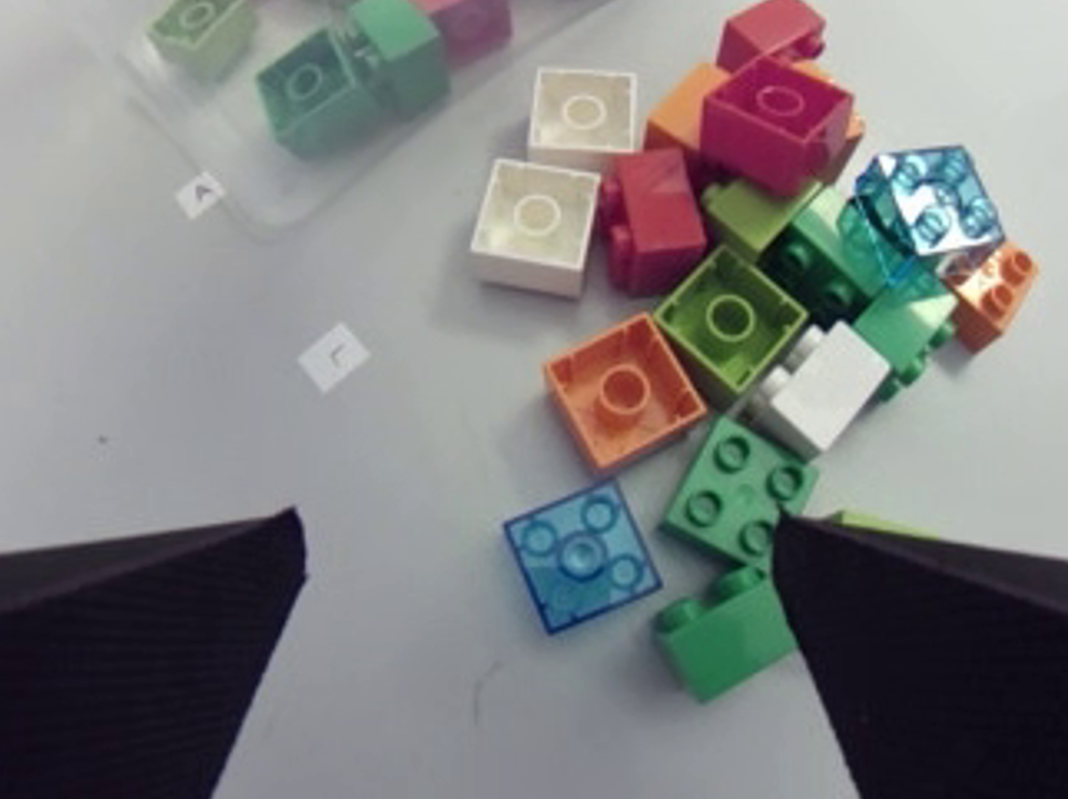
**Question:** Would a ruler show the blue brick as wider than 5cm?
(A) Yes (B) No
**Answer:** B

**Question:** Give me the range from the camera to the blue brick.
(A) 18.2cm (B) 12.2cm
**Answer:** A

